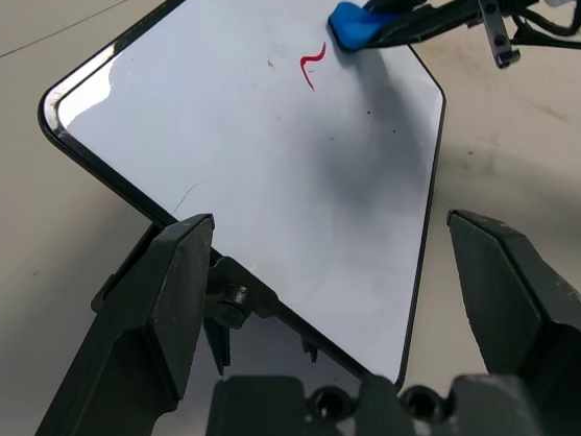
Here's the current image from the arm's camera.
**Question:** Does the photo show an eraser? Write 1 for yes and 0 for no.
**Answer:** 1

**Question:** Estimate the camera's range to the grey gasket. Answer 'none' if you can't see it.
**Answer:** none

